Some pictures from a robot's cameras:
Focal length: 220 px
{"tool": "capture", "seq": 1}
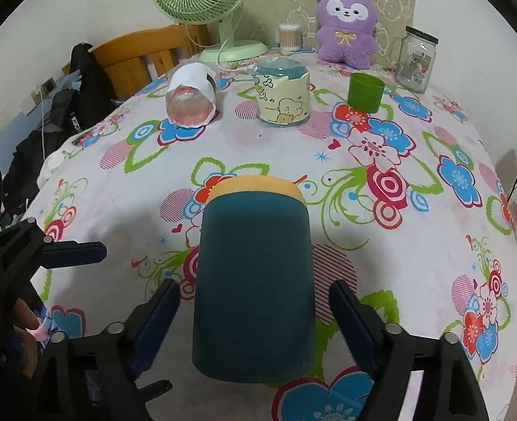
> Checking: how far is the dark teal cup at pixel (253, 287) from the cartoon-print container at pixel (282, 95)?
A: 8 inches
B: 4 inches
A
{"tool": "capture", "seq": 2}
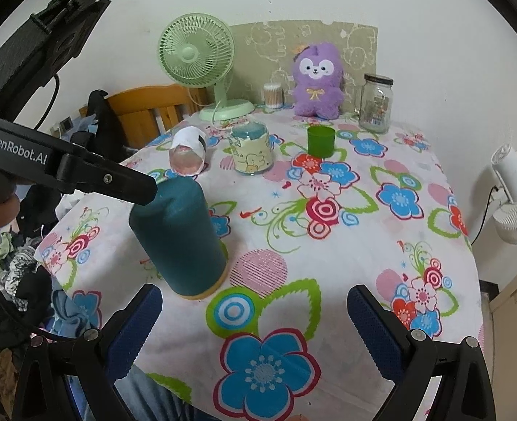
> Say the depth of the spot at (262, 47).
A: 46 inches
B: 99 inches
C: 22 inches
C
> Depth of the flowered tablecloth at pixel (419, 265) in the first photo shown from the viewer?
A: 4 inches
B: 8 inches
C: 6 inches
C
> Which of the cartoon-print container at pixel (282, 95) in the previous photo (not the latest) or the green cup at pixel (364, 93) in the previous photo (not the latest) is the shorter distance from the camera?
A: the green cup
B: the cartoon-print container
B
